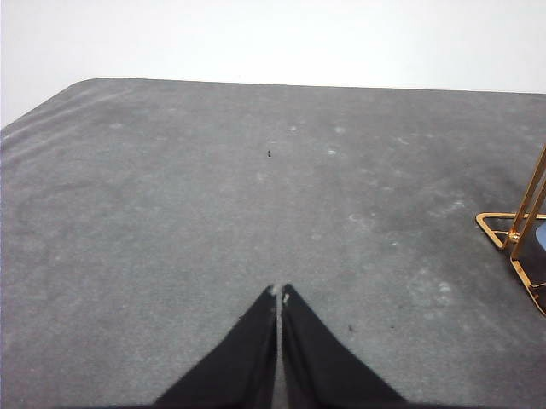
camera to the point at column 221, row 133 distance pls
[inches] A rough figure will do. 21 inches
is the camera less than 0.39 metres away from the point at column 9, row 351 Yes
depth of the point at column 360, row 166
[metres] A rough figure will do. 0.45 metres
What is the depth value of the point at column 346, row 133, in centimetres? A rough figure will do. 54 centimetres
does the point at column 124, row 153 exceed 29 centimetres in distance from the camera Yes
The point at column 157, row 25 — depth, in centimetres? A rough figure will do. 67 centimetres
